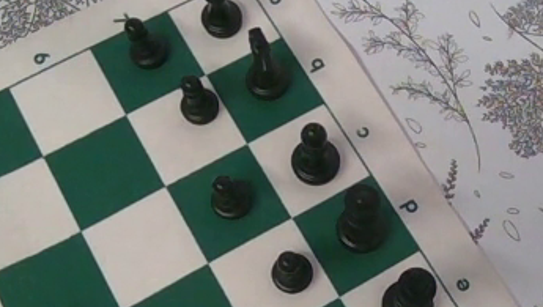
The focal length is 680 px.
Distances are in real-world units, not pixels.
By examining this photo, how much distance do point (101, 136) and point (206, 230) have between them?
61 mm

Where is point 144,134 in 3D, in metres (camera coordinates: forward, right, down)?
(0.290, -0.051, -0.007)

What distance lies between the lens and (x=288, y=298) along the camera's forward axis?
10.07 inches

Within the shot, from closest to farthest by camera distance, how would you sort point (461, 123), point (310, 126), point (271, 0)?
point (310, 126)
point (461, 123)
point (271, 0)

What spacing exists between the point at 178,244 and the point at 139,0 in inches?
4.54

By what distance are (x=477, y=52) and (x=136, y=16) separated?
0.150 metres

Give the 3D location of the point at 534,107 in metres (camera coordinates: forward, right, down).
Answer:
(0.279, 0.112, -0.020)

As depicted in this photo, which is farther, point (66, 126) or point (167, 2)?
point (167, 2)

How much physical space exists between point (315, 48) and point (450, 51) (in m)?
0.059

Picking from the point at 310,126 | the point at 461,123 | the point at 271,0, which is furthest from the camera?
the point at 271,0

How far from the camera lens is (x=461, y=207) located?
0.265 meters

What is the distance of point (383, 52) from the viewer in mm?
297

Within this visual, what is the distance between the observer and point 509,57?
11.42 inches

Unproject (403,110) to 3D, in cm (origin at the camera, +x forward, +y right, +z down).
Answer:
(28.5, 5.6, -1.8)

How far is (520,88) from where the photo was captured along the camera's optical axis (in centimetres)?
28.4

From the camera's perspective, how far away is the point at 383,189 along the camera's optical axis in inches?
10.65

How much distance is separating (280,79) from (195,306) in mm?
99

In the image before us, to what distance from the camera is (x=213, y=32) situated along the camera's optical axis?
30.4 cm

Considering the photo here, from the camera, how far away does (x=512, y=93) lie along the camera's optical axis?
11.14 inches

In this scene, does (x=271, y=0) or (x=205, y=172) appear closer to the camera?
(x=205, y=172)

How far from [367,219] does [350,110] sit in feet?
0.194

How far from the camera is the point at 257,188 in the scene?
27.6 cm

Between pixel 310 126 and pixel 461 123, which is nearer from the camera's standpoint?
pixel 310 126
